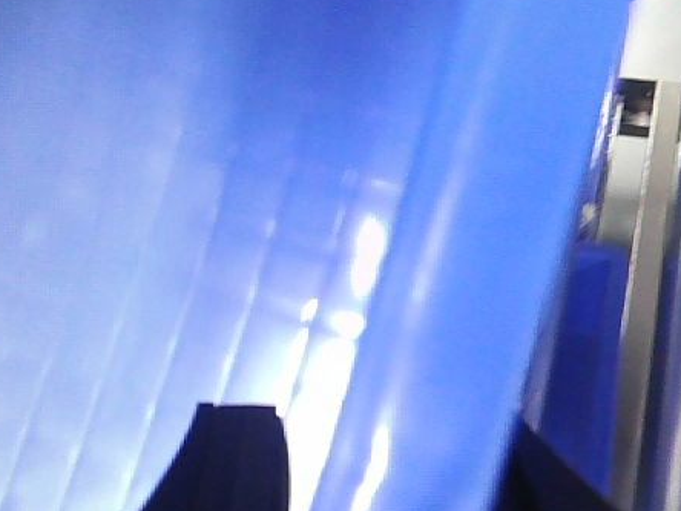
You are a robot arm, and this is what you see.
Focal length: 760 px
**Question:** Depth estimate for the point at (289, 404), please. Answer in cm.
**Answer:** 23.8 centimeters.

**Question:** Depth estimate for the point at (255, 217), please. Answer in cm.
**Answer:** 24.8 centimeters.

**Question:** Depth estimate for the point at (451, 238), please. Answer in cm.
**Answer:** 8.2 centimeters.

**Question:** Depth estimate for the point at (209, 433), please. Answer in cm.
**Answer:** 10.0 centimeters.

